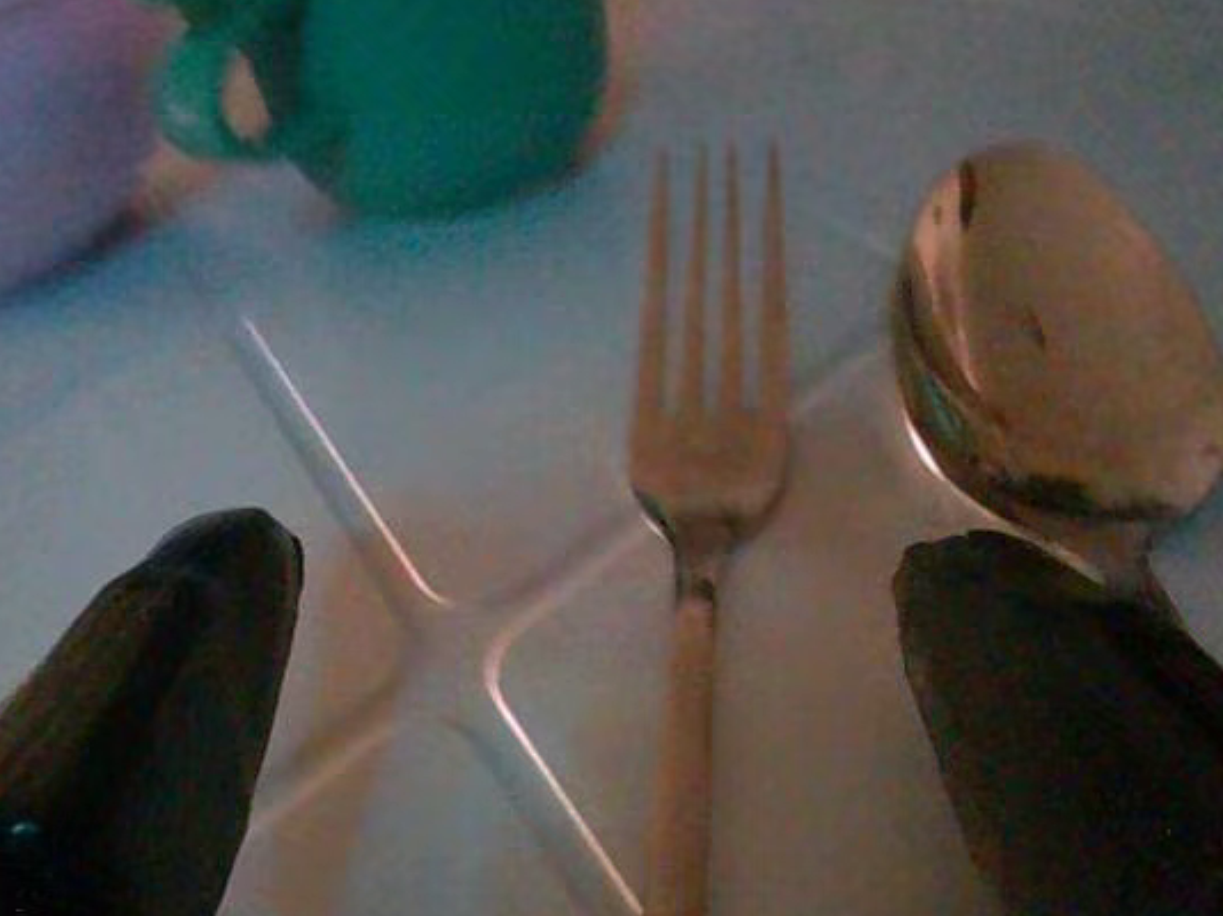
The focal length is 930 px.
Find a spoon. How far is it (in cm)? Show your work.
Position in the image: (1054, 349)
Endpoints: (935, 458), (1166, 257)
Span in the image = sqrt((1166 - 935)**2 + (458 - 257)**2) = 306 px
Actual span ~ 3.9 cm
Depth = focal length * actual span / span in the image = 930 * 3.9 / 306 = 11.9 cm
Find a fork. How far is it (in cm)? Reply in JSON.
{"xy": [697, 564], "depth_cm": 12.0}
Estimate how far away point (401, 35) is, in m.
0.162
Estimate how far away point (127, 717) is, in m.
0.064
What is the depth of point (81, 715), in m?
0.063
